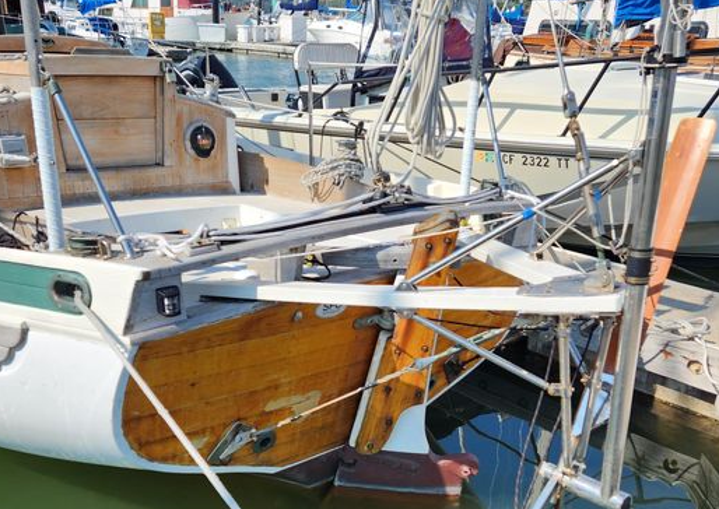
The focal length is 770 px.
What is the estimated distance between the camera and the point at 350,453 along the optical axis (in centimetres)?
472

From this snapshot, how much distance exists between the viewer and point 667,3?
9.62 feet

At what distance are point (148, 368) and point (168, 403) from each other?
0.25 metres

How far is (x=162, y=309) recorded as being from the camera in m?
3.34

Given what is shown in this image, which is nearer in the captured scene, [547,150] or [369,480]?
[369,480]

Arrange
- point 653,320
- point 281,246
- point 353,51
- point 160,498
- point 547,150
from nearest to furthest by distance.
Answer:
point 281,246, point 160,498, point 653,320, point 547,150, point 353,51

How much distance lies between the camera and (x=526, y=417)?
6319 millimetres

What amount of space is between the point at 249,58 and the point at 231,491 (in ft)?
139

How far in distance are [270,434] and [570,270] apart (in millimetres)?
1812

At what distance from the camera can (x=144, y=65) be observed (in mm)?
5179

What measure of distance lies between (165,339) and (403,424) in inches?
66.6

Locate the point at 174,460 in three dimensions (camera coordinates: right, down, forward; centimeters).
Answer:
(-95, 106, 393)

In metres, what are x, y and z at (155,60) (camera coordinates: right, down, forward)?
(-1.38, -1.32, 5.23)

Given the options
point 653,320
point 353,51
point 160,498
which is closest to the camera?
point 160,498

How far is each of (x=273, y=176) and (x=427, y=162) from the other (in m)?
4.11

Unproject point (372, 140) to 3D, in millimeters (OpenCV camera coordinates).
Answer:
(64, -557, 3785)

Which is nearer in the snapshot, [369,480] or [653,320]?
[369,480]

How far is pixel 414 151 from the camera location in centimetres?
395

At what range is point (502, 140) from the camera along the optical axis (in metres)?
8.83

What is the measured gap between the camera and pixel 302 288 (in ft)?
11.6

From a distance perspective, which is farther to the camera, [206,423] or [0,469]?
[0,469]

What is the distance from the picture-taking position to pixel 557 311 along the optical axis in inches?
131

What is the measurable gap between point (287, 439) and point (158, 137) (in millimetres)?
2432
